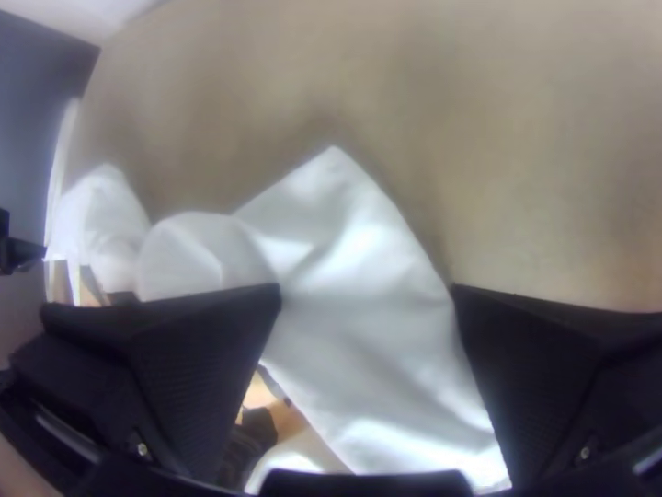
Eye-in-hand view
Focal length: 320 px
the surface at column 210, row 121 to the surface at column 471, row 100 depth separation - 84 mm
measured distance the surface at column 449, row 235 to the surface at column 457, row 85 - 63 mm
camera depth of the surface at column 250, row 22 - 179 mm
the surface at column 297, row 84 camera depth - 153 mm
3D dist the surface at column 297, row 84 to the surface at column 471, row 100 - 93 mm
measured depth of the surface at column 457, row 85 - 111 mm
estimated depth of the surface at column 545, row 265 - 95 mm
